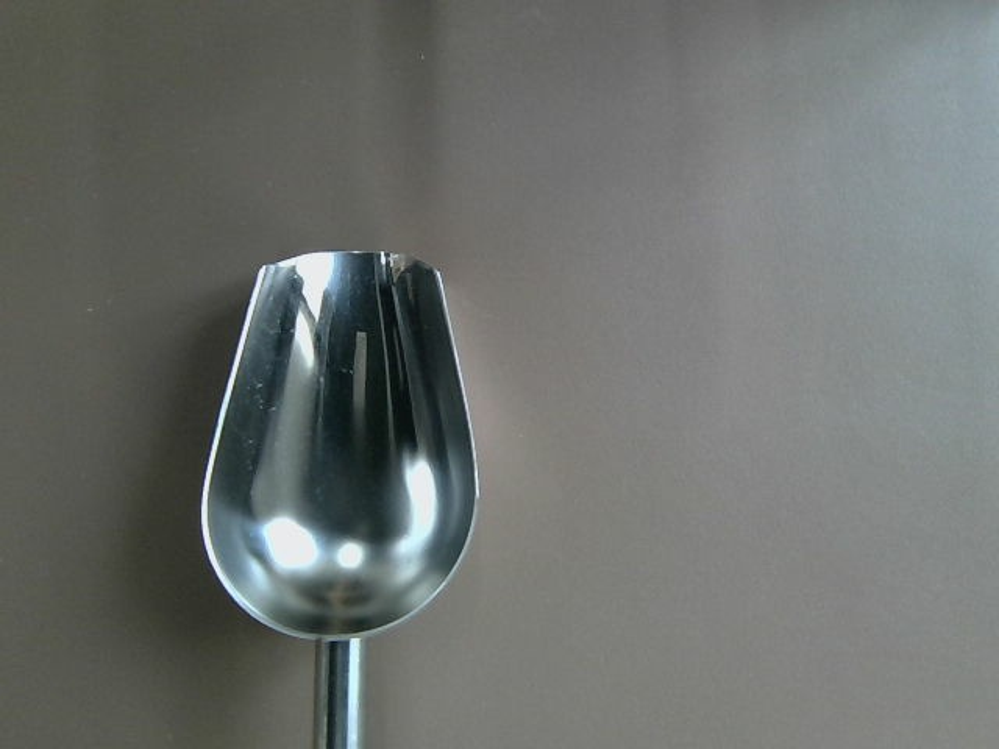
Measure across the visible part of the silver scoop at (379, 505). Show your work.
True span: about 9.7 cm
Opposite edges: (207, 471), (472, 524)
Apparent span = sqrt((472 - 207)^2 + (524 - 471)^2) = 270 px
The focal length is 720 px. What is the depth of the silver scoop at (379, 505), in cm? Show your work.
Distance = focal length * true span / apparent span = 720 * 9.7 / 270 = 25.9 cm
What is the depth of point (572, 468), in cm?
30.2
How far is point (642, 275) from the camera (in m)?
0.305
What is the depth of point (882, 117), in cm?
31.0
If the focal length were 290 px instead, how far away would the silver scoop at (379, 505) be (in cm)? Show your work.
Distance = focal length * true span / apparent span = 290 * 9.7 / 270 = 10.4 cm
